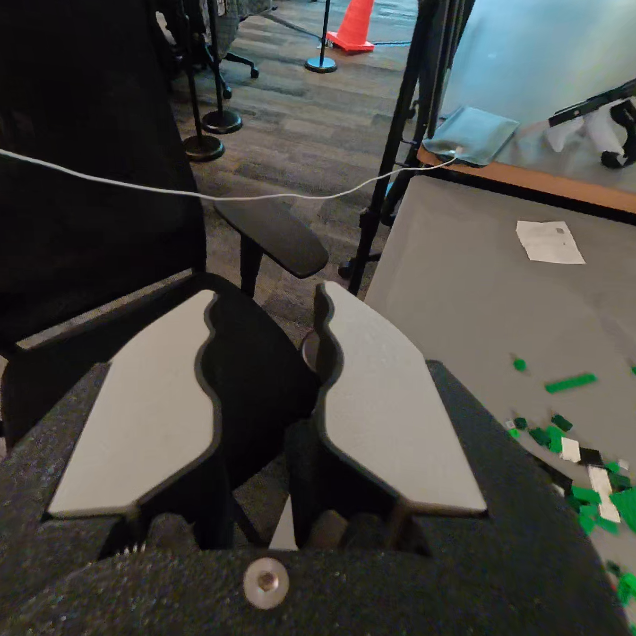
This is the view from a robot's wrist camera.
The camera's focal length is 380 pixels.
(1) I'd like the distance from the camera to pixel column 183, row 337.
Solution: Somewhere near 9.7 cm.
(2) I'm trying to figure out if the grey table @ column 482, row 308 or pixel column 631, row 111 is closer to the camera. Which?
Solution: Looks like the grey table @ column 482, row 308.
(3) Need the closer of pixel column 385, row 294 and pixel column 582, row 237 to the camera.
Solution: Looks like pixel column 385, row 294.
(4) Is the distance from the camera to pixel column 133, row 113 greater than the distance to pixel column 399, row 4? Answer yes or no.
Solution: No.
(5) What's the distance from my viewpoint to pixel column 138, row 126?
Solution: The camera is 59.8 cm from pixel column 138, row 126.
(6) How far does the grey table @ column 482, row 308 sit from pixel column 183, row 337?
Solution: It comes to 50.6 cm.
